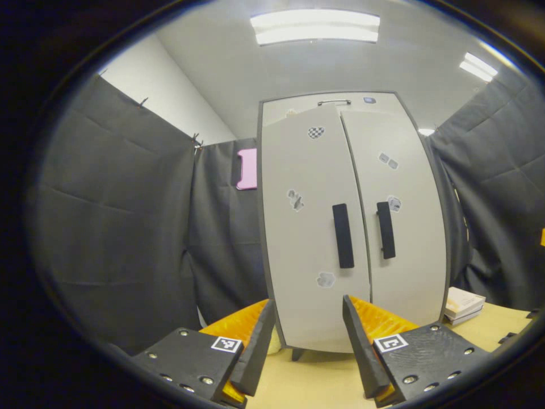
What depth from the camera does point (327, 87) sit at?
173.2 cm

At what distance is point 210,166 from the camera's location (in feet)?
3.10

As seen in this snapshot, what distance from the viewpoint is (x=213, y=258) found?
0.82 metres

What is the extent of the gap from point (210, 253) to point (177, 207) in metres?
0.32

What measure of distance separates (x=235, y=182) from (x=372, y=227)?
2.366ft

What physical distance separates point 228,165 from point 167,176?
0.35m

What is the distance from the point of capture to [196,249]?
0.84m

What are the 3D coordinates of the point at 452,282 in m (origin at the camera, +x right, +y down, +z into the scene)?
(0.507, 0.265, 0.277)

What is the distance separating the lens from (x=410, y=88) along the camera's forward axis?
1297 millimetres

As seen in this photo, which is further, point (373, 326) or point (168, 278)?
point (168, 278)

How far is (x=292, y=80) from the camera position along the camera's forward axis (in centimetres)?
171.5

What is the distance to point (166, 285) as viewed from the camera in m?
0.67

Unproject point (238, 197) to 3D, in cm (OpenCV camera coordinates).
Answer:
(-16.5, -3.6, 86.8)

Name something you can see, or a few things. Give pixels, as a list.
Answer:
- wooden table [313, 380]
- grey cabinet [353, 227]

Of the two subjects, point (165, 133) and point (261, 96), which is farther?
point (261, 96)

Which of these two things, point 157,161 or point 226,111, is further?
point 226,111

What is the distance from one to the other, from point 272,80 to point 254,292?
2374mm

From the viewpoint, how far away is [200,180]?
936 mm
